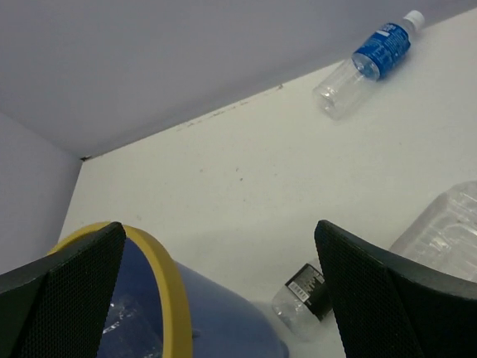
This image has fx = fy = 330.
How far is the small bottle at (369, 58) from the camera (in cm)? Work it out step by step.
Actual span: about 6.2 cm
Edges: (359, 48), (385, 76)
Apparent span = sqrt((385 - 359)^2 + (76 - 48)^2) = 38 px
Depth = focal length * actual span / apparent span = 330 * 6.2 / 38 = 53.8 cm
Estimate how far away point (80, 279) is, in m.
0.104
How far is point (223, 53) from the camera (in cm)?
66.5
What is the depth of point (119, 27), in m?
0.630
